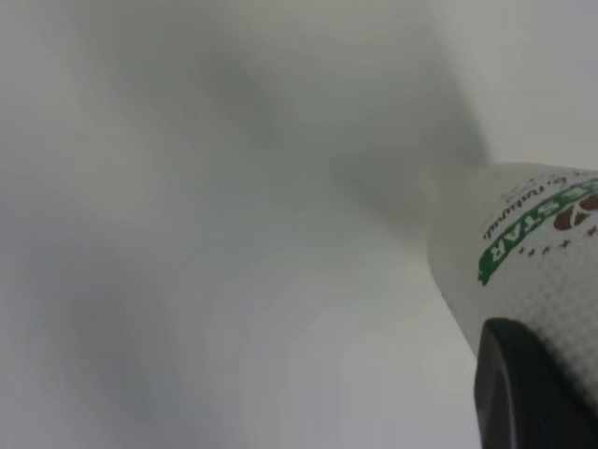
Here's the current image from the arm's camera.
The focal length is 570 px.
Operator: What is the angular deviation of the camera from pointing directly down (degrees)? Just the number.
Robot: 13
